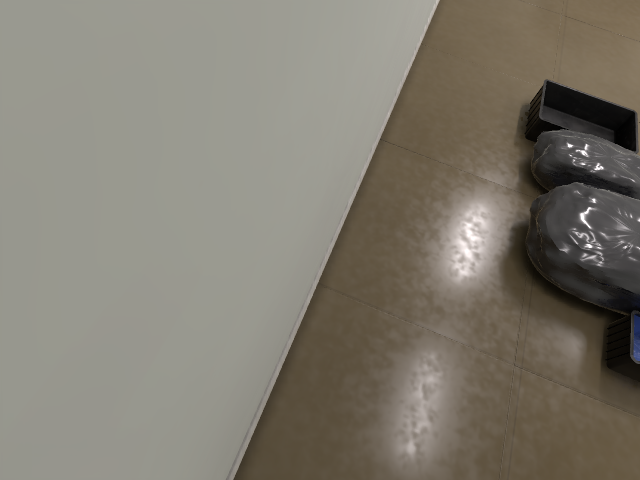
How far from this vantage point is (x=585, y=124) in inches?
86.07

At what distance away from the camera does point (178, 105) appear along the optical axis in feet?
0.500

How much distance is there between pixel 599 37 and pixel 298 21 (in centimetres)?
317.2

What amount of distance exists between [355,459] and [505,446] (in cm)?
49.6

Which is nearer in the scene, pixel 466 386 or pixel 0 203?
pixel 0 203

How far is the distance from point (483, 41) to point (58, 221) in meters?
2.791

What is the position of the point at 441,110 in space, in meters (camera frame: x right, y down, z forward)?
(0.610, -0.650, 2.103)

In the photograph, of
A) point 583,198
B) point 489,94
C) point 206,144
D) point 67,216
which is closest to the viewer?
point 67,216

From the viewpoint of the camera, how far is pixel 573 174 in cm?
177.4

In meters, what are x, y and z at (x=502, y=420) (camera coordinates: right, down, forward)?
(0.607, 0.600, 1.393)

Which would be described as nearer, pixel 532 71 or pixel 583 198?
pixel 583 198

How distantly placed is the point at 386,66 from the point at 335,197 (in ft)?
1.025

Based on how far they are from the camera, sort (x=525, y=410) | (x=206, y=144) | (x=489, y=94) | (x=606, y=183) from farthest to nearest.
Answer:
(x=489, y=94), (x=606, y=183), (x=525, y=410), (x=206, y=144)

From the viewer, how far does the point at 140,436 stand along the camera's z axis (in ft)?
0.859

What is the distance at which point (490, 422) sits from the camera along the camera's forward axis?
1.385 meters

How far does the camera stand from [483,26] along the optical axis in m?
2.518

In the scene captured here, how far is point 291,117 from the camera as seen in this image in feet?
1.028

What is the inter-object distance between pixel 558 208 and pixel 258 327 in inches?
56.87

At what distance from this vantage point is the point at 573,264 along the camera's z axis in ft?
4.958

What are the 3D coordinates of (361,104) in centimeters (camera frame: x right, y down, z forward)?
(7.4, -24.1, 74.4)

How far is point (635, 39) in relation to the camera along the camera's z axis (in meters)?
2.665

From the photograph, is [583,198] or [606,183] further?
[606,183]

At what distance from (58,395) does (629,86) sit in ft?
10.104
